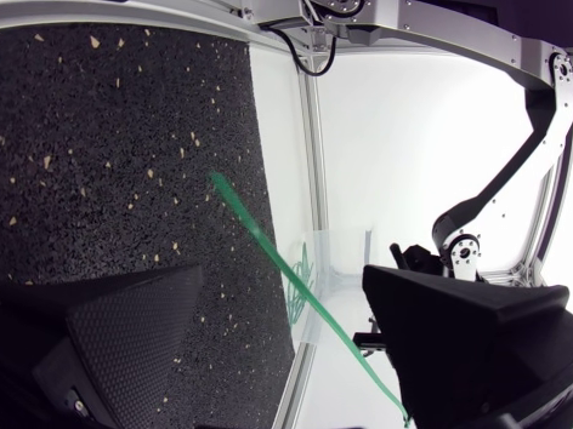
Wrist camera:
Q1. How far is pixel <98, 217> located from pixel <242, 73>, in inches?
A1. 9.3 in

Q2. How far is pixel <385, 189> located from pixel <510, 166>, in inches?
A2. 19.3 in

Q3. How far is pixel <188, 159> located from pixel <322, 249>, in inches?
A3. 20.7 in

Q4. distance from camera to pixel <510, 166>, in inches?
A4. 9.7 in

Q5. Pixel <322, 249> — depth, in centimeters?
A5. 68.3 cm

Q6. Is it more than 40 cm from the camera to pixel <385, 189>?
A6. yes

